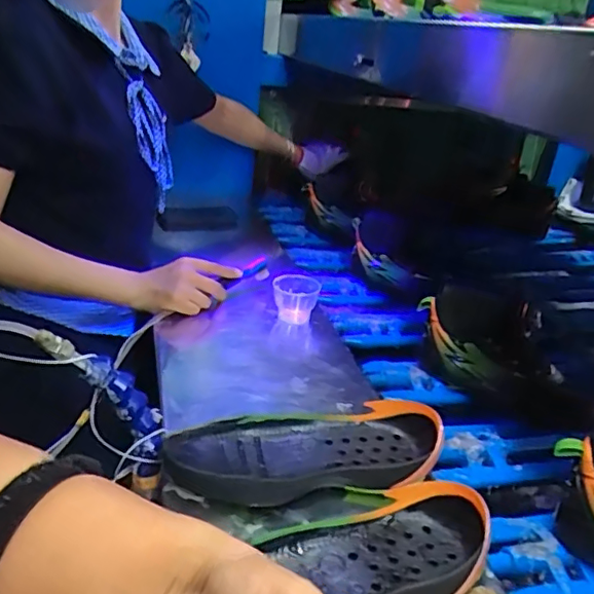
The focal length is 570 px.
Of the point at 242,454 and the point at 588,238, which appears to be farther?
the point at 588,238

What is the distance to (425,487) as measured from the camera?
453 millimetres

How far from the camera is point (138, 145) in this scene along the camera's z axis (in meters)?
0.785

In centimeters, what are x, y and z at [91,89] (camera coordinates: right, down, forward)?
(-25.1, -25.4, 70.4)

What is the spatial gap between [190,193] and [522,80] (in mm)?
685

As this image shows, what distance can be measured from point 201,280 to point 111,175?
178 mm

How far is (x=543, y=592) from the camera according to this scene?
486 millimetres

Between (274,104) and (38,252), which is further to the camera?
(274,104)

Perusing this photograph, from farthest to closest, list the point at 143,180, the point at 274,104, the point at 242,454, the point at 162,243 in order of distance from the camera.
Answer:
1. the point at 274,104
2. the point at 162,243
3. the point at 143,180
4. the point at 242,454

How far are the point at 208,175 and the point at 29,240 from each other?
509 mm

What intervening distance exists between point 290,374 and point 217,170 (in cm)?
61.4

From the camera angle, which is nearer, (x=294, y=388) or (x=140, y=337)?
(x=294, y=388)

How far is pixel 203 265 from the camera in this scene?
772 mm

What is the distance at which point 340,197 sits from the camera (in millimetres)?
1167

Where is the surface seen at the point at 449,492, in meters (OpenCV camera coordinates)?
(0.120, 0.154, 0.451)

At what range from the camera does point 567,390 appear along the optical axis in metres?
0.699

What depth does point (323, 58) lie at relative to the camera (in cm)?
106.1

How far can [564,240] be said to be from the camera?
144.1 cm

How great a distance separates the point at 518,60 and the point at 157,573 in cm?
52.4

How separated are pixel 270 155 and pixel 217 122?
184 millimetres

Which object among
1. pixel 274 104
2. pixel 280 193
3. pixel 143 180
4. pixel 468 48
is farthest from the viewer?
pixel 280 193

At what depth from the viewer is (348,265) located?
3.653ft

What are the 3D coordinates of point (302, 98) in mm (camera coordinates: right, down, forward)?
(12, -436, 1261)
